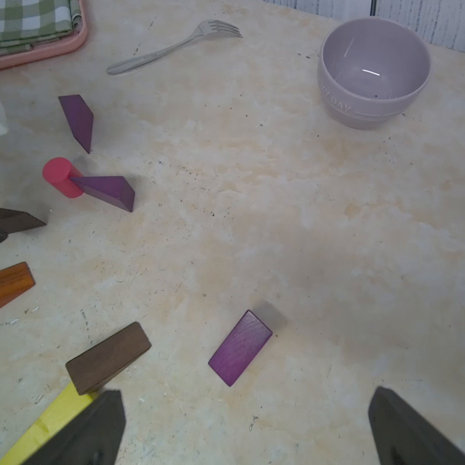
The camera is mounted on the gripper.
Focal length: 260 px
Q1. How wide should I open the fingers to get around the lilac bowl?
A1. Approximately 4.7 in

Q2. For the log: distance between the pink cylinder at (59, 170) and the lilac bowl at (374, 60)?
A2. Approximately 14.5 in

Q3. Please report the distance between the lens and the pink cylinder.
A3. Approximately 10.8 in

